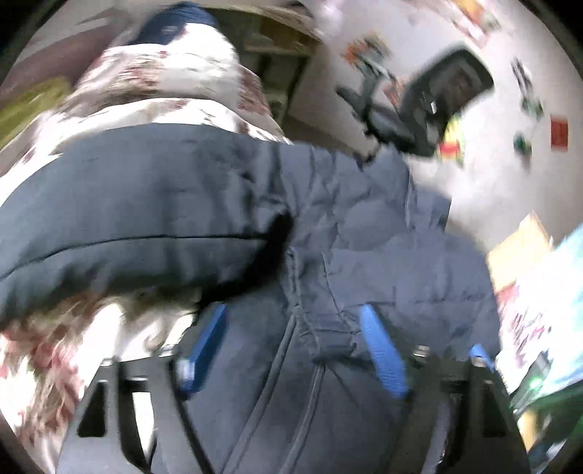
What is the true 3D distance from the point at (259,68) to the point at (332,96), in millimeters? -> Going straight from the point at (259,68) to the point at (332,96) covers 584mm.
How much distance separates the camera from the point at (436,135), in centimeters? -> The range from the camera to the point at (436,135) is 67.7cm.
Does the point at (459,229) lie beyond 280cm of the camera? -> no
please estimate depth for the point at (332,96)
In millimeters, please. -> The camera is separated from the point at (332,96) by 1344mm.
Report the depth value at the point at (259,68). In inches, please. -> The point at (259,68) lies at roughly 48.8in from the camera.
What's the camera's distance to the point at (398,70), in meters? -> The depth of the point at (398,70) is 1.048m.
